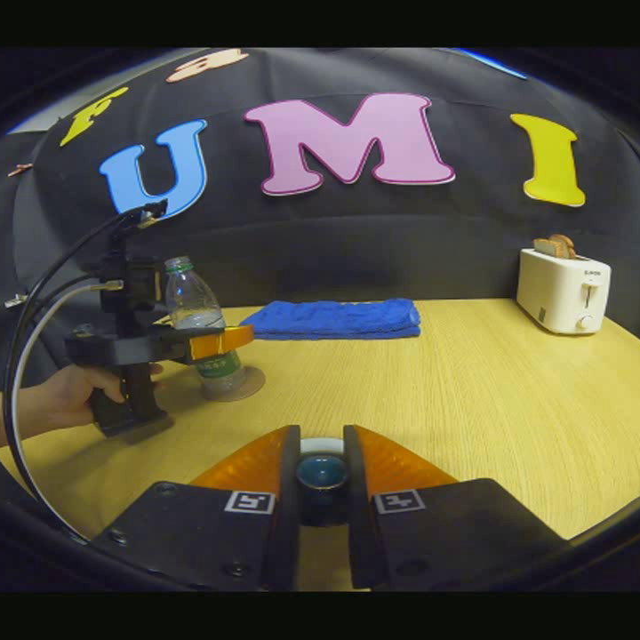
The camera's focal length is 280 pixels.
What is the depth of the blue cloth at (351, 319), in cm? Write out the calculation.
True size ≈ 36.8 cm
Edges: (242, 322), (419, 318)
Size in the image = √((419 − 242)² + (322 − 318)²) = 177 px
Distance = focal length × true size / size in the image = 280 × 36.8 / 177 = 58.2 cm
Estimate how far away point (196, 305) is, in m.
0.324
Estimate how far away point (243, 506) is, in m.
0.065
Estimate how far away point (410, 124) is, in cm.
41.9
